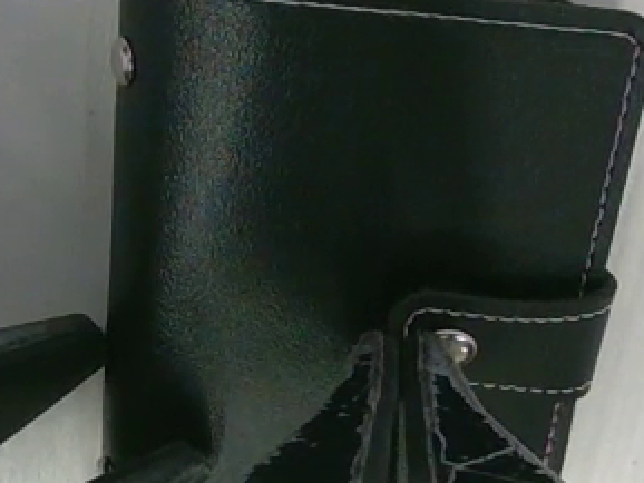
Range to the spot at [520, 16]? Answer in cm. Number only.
13.7
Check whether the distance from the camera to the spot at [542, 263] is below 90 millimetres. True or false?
false
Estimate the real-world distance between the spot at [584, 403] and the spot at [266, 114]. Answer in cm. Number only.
8.7
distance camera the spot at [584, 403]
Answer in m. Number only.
0.180
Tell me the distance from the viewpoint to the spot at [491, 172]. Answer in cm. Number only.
14.5
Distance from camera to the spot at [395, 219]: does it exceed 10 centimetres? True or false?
true
